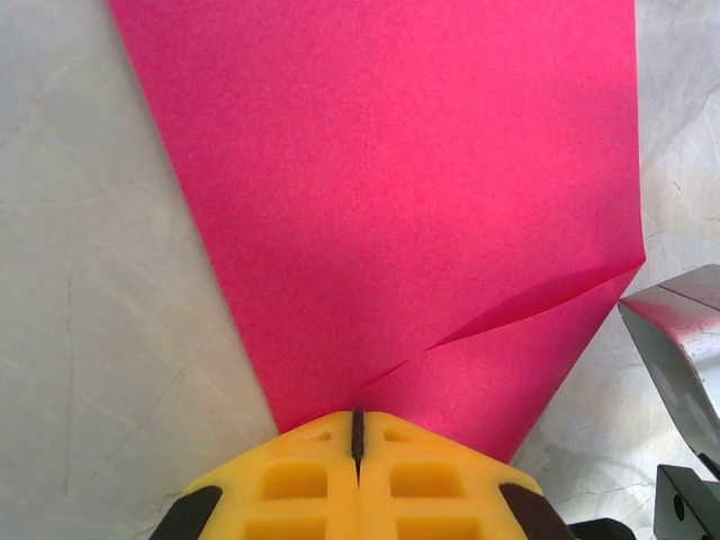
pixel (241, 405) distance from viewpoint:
7.9 cm
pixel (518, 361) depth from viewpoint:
11.5 cm
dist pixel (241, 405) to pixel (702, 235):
15.8 cm
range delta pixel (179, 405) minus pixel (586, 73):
-2.3 cm
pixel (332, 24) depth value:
6.7 cm
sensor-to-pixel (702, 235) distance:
14.8 cm
